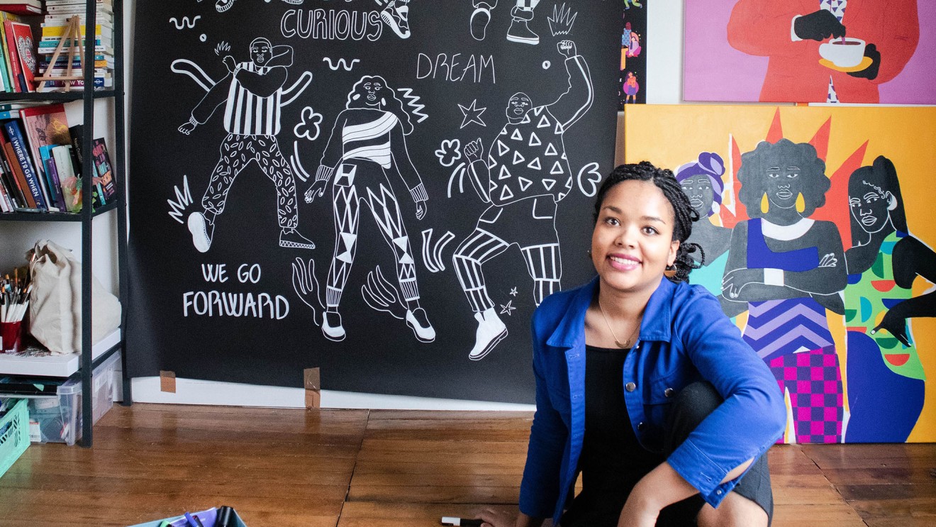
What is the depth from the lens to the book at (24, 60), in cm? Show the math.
Opposite edges: (19, 22), (31, 91)
Actual span parallel to the image plane ≈ 23.5 cm
Span in pixels = sqrt((31 - 19)^2 + (91 - 22)^2) = 70 px
Focal length ≈ 770 px
Distance = focal length * actual span / span in pixels = 770 * 23.5 / 70 = 258.5 cm
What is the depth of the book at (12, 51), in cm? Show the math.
Opposite edges: (5, 20), (19, 92)
Actual span parallel to the image plane ≈ 24.4 cm
Span in pixels = sqrt((19 - 5)^2 + (92 - 20)^2) = 73 px
Distance = focal length * actual span / span in pixels = 770 * 24.4 / 73 = 257.4 cm
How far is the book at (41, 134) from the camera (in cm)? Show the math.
Opposite edges: (21, 108), (42, 186)
Actual span parallel to the image plane ≈ 27.7 cm
Span in pixels = sqrt((42 - 21)^2 + (186 - 108)^2) = 81 px
Distance = focal length * actual span / span in pixels = 770 * 27.7 / 81 = 263.3 cm
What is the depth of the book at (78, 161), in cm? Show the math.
Opposite edges: (71, 126), (97, 207)
Actual span parallel to the image plane ≈ 29.1 cm
Span in pixels = sqrt((97 - 71)^2 + (207 - 126)^2) = 85 px
Distance = focal length * actual span / span in pixels = 770 * 29.1 / 85 = 263.6 cm
